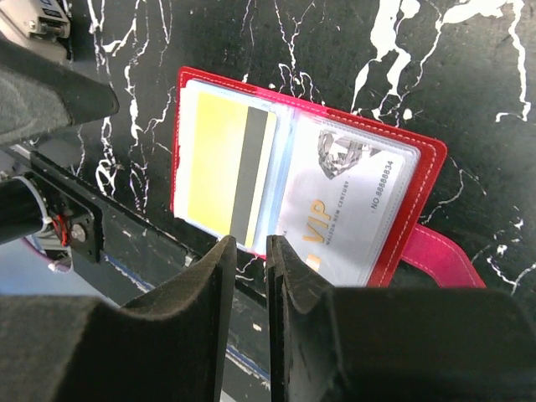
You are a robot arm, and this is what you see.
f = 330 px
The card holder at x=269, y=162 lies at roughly 18.2 cm from the camera.
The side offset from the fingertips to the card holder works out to 0.9 cm to the right.
